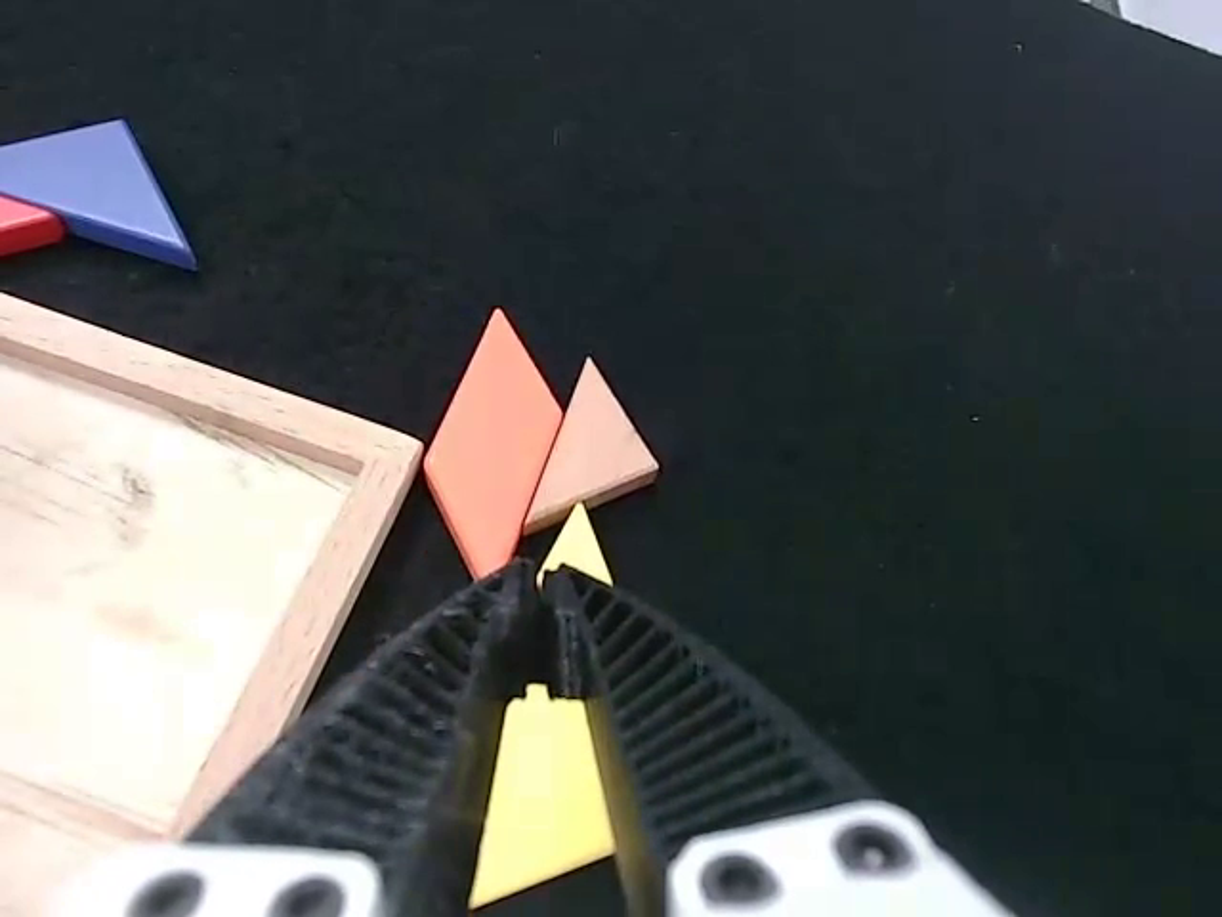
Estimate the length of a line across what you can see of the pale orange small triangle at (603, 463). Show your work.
Physical size: about 2.3 cm
Edge pixels: (555, 445), (651, 481)
Apparent size = sqrt((651 - 555)^2 + (481 - 445)^2) = 103 px
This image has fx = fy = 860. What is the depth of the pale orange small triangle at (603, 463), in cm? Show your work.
Distance = focal length * physical size / apparent size = 860 * 2.3 / 103 = 19.2 cm
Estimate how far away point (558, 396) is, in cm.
20.3
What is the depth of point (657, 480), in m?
0.198
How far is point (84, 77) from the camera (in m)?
0.226
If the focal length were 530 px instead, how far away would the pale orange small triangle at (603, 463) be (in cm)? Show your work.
Distance = focal length * physical size / apparent size = 530 * 2.3 / 103 = 11.8 cm
